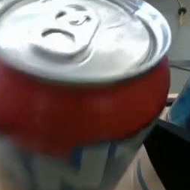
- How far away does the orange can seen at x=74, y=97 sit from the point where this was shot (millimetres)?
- 60 millimetres
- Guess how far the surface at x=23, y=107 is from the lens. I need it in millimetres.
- 60 millimetres
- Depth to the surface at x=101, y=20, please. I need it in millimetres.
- 77 millimetres
